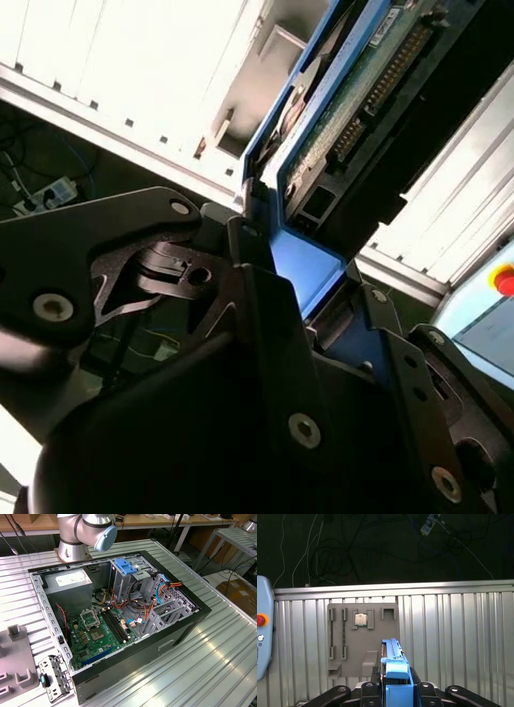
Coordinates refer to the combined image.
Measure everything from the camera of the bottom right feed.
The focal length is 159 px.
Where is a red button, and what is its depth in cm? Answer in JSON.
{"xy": [259, 619], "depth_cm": 42.1}
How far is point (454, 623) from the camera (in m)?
0.48
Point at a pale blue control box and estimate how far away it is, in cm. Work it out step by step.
Pixel: (263, 647)
Edge pixels: (265, 577), (265, 673)
Apparent size = 673 - 577 = 96 px
Real size ≈ 27.3 cm
Depth = focal length * real size / apparent size = 159 * 27.3 / 96 = 45.2 cm
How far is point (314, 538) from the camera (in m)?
1.32
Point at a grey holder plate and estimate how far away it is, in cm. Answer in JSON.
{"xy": [349, 647], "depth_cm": 46.6}
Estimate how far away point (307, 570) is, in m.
1.31
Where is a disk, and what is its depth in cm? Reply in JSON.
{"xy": [394, 655], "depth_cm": 15.5}
